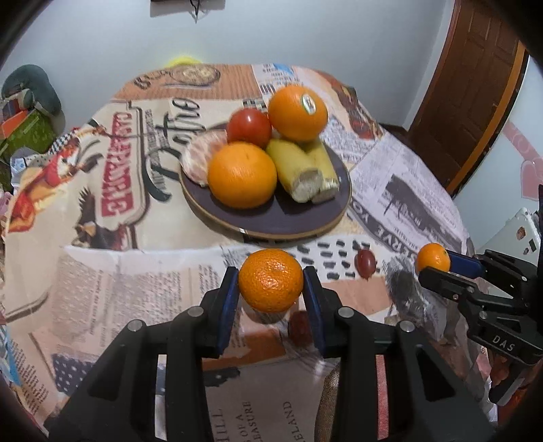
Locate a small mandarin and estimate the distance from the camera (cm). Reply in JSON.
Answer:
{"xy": [270, 279], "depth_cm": 10.0}

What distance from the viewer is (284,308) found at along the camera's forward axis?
10.4 centimetres

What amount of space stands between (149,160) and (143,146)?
0.050m

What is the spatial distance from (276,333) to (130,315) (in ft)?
0.373

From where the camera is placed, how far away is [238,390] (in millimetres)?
104

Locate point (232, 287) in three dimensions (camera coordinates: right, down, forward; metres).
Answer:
(-0.019, 0.033, 0.096)

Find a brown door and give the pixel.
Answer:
(475, 85)

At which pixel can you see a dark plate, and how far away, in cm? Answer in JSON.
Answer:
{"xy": [288, 218], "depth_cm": 19.8}

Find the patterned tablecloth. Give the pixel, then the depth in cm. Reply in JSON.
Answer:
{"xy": [136, 279], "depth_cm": 14.0}

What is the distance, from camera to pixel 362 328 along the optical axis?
6.3 cm

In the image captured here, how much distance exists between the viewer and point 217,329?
69mm

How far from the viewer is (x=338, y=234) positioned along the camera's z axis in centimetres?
20.0

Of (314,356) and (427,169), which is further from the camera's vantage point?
(427,169)

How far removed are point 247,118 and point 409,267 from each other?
237 millimetres

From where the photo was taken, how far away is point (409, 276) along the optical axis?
189mm

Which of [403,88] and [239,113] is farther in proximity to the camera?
[403,88]

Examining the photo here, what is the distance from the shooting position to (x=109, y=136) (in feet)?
0.776

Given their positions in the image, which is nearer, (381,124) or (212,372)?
(212,372)

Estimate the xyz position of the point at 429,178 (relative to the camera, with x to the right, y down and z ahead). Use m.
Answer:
(0.299, -0.077, 0.311)

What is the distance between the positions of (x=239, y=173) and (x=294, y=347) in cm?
13.9

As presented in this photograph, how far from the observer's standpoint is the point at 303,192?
7.12 inches
